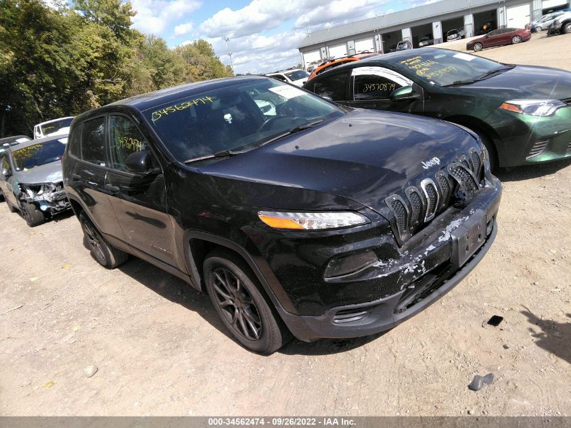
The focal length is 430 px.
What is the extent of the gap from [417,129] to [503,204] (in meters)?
1.90

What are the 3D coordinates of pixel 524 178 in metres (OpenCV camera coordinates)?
(2.74, -0.40, 4.93)

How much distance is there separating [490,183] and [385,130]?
87 centimetres

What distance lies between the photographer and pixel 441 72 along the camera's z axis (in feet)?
17.5

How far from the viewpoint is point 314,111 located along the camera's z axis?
3863 millimetres

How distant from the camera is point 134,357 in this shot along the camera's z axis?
3388mm

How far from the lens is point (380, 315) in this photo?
2.43 meters

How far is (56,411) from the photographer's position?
2.98 meters

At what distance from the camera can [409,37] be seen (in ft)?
207

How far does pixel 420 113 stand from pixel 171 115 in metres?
3.08

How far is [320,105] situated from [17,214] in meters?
8.76

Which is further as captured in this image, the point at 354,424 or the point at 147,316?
the point at 147,316

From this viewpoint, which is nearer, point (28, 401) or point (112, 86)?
point (28, 401)

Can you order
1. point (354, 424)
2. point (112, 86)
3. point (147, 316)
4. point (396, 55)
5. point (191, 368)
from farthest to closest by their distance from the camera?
point (112, 86) > point (396, 55) > point (147, 316) > point (191, 368) > point (354, 424)

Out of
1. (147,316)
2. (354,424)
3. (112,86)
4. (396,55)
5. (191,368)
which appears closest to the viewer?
(354,424)

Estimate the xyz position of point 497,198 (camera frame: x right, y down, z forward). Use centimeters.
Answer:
(148, -11, 301)

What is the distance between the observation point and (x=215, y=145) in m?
3.21

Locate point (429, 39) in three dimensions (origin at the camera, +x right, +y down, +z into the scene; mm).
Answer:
(21351, -25801, 63548)

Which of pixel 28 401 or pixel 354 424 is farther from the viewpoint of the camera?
pixel 28 401

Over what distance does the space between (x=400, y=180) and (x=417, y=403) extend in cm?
125

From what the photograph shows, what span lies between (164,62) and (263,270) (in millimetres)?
57674

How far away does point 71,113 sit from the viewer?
24.7 meters

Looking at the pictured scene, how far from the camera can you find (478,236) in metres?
2.79
